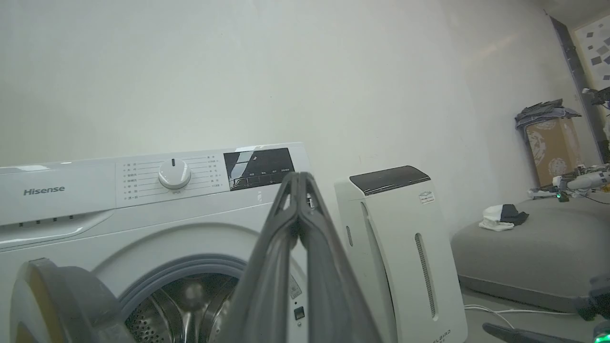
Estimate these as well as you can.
Need the farther of the point at x=168, y=315 and the point at x=469, y=230 from the camera.
point at x=469, y=230
how far the point at x=475, y=78 from the point at x=509, y=267
Report lengths in mm. No need to be exact. Leave out the unit.
1553
what is distance between the point at x=168, y=315 and the point at x=469, y=230
Report lengths in mm. No need to be exact. Leave out the unit.
1471
Check which of the point at x=502, y=298 and the point at x=398, y=259 is farther from the camera.
point at x=502, y=298
Give the depth of the point at x=99, y=153 relative to the camera. Report lengths in mm. No need to be exact. Leave out the unit.
792
